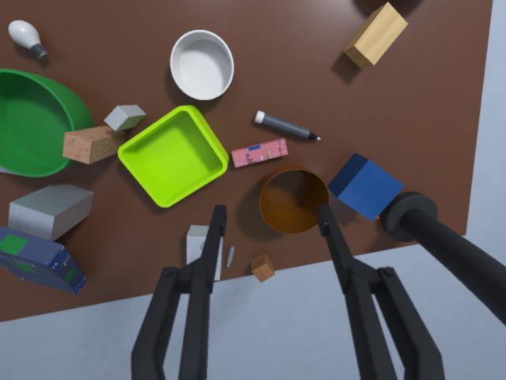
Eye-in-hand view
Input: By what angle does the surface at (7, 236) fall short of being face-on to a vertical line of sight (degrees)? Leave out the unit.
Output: 56
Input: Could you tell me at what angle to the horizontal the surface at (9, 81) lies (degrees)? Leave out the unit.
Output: 81
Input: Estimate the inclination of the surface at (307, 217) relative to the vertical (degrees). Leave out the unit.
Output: 10
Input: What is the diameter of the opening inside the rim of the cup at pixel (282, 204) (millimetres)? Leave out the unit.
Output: 97
